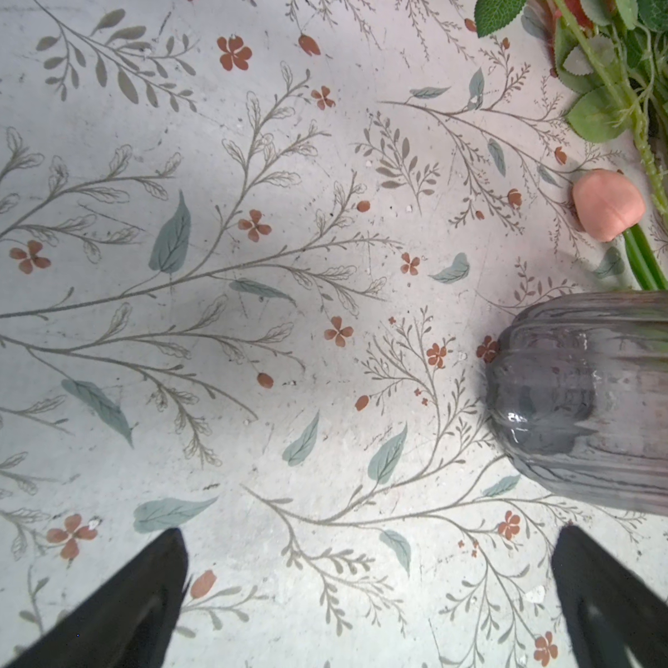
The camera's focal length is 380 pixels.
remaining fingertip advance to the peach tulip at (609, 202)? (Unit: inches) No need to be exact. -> Close to 7 in.
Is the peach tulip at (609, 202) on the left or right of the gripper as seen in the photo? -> Right, no doubt.
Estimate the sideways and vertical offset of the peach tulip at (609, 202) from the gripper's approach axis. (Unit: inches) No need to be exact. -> Shift 6 in right and 2 in up.
